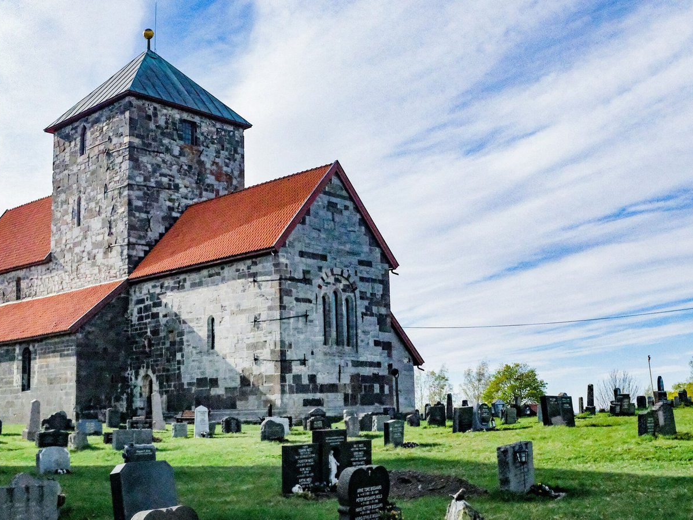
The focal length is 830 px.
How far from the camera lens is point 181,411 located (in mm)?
29116

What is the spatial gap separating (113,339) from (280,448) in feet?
45.2

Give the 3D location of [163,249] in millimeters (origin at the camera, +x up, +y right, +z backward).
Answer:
(423, -7278, -32751)

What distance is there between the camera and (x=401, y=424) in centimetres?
1988

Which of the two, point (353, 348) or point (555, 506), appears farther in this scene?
point (353, 348)

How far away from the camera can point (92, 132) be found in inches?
1409

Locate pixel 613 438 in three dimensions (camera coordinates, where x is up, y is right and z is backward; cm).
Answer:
(-403, 605, -1873)

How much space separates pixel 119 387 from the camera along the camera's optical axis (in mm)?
31042

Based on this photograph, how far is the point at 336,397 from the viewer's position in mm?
27796

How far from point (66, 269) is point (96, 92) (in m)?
8.10

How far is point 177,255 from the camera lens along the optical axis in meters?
31.1

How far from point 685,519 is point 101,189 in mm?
28977

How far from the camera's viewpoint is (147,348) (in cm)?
3089

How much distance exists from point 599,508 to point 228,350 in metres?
17.8

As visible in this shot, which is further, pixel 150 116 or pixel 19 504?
pixel 150 116

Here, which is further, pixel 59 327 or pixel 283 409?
pixel 59 327

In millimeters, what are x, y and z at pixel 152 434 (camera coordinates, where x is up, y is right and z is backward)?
(-4404, -4916, -20870)

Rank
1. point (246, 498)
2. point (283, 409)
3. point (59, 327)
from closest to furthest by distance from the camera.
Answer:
point (246, 498) → point (283, 409) → point (59, 327)

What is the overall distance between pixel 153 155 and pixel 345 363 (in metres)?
12.8

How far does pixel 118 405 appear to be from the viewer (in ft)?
102

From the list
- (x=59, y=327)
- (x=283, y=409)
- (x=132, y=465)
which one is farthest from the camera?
(x=59, y=327)

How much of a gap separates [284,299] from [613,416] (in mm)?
11127

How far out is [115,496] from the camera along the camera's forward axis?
34.5 ft
